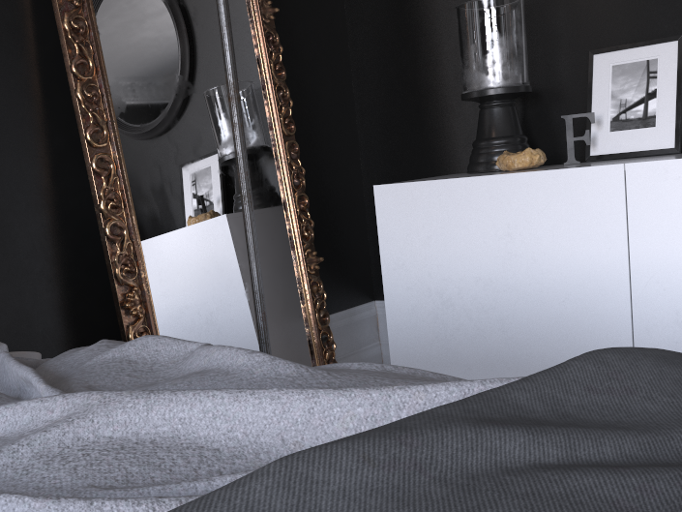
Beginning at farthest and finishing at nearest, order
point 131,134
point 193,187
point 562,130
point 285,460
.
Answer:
point 562,130, point 193,187, point 131,134, point 285,460

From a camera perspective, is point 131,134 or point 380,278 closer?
point 131,134

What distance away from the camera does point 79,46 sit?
2683 mm

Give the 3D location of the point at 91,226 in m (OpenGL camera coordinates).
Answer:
(-0.82, 0.09, -2.82)

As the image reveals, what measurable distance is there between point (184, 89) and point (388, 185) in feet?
2.59

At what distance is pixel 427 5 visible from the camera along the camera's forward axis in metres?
3.66

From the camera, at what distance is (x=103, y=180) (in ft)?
8.81

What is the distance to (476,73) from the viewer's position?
3.23 m

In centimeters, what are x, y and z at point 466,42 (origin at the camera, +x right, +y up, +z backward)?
(47, 79, -325)

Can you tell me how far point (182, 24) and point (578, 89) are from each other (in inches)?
58.6

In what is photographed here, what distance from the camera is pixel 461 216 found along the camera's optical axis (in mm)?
2943

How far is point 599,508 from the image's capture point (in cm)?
61

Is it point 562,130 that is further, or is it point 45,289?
point 562,130

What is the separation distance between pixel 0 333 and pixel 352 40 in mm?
2102

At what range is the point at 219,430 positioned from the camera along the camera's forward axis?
93cm

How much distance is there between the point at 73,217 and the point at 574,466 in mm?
2351

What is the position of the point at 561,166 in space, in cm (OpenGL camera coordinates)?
(76, 30, -297)

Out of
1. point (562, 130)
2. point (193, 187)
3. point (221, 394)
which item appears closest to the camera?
point (221, 394)

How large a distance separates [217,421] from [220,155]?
227 cm

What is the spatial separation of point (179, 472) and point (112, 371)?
0.54 metres

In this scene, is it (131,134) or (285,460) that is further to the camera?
(131,134)

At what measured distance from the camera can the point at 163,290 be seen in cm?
285

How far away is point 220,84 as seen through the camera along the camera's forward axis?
3.16 m
